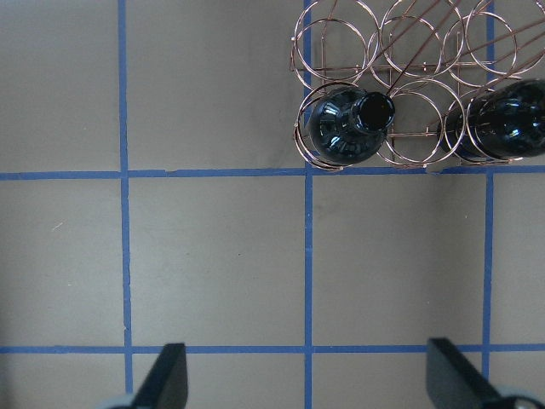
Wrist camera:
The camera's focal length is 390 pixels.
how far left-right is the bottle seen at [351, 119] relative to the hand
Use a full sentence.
Relative to the jaws, the side-to-side position of the bottle seen at [351, 119] is 4.3 cm right.

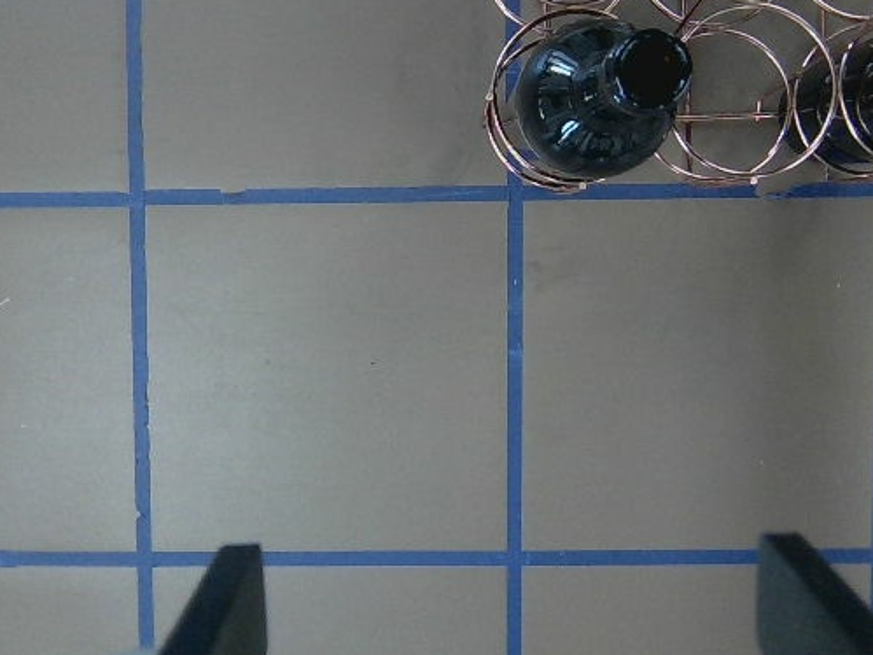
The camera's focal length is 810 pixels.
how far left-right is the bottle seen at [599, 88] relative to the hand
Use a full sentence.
Relative to the jaws, the side-to-side position of the bottle seen at [599, 88] is 4.3 cm right.

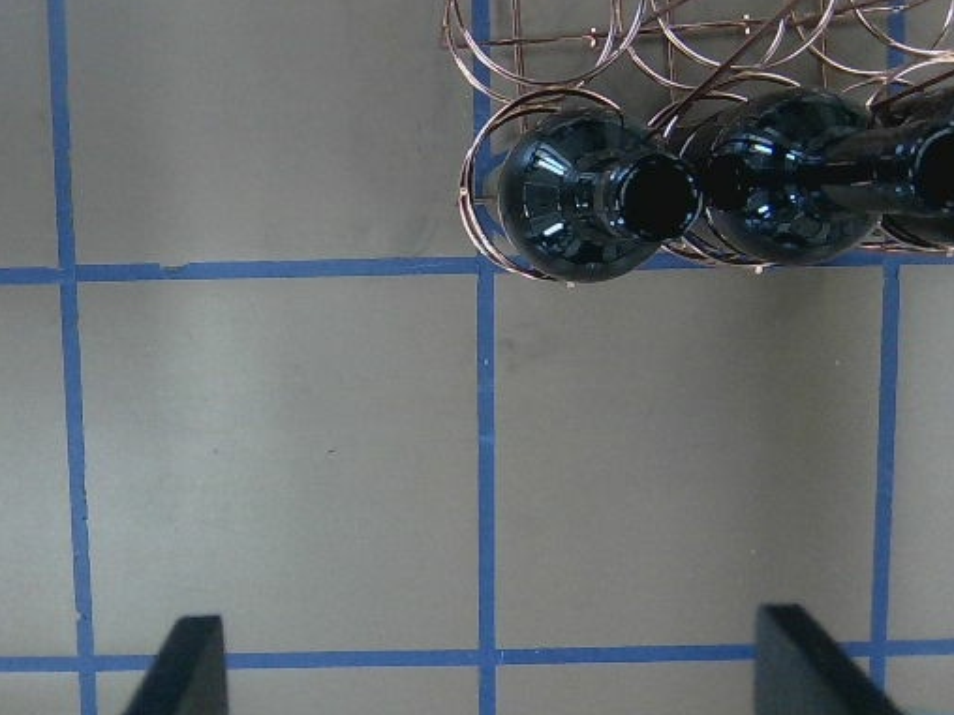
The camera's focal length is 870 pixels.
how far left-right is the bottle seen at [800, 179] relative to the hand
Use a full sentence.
Relative to the jaws, the side-to-side position of the bottle seen at [800, 179] is 12.8 cm right.

